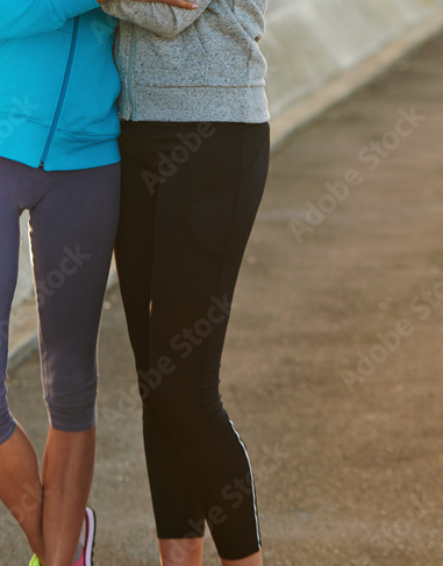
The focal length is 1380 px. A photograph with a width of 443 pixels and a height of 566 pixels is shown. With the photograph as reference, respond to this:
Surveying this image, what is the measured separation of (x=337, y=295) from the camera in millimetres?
6154

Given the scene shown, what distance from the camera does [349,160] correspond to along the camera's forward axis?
8.73m

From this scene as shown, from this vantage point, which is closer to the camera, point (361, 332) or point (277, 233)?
point (361, 332)

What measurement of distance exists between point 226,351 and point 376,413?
765 millimetres

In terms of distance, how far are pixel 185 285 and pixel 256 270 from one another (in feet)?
10.8

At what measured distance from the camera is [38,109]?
312 centimetres

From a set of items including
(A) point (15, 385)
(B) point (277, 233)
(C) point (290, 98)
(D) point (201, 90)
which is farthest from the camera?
(C) point (290, 98)

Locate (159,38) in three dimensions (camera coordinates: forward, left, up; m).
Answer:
(3.12, 0.14, 0.56)

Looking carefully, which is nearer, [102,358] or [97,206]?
[97,206]

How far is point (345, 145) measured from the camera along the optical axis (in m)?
9.14

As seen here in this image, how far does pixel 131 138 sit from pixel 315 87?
757 cm

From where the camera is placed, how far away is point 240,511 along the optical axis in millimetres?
3403

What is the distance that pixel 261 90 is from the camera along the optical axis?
126 inches

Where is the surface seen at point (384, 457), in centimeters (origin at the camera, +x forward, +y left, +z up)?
(451, -52, -55)

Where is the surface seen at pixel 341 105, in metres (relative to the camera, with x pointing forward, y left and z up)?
(10.47, -0.91, 1.35)

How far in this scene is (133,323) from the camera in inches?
134

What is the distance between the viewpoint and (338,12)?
11.8m

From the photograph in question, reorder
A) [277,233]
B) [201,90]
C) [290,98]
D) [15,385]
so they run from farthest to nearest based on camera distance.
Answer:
[290,98], [277,233], [15,385], [201,90]

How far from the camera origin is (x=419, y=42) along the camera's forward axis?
1348 centimetres

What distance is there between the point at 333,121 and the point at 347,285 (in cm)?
377

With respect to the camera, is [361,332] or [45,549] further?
[361,332]

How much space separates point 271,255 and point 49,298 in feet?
11.5

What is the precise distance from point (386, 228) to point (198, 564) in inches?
157
